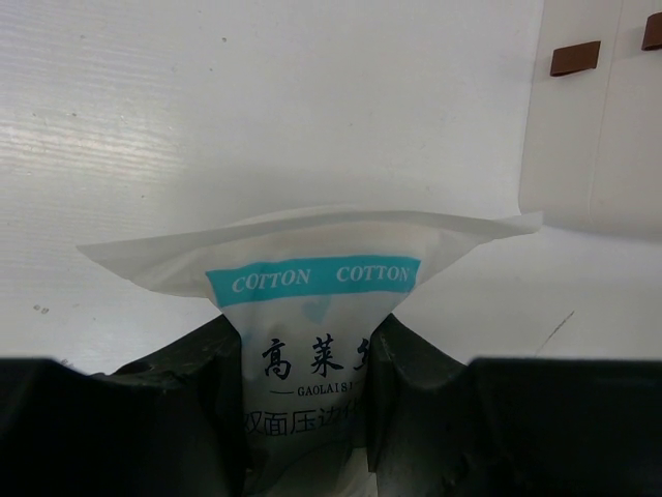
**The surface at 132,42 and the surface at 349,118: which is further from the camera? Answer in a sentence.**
Given the surface at 132,42 and the surface at 349,118, the farther one from the lens is the surface at 349,118.

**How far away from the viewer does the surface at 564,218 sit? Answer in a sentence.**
The estimated depth of the surface at 564,218 from the camera is 35.4 cm.

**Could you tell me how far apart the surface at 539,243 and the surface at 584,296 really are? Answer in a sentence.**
In the real scene, the surface at 539,243 and the surface at 584,296 are separated by 9.7 cm, point to point.

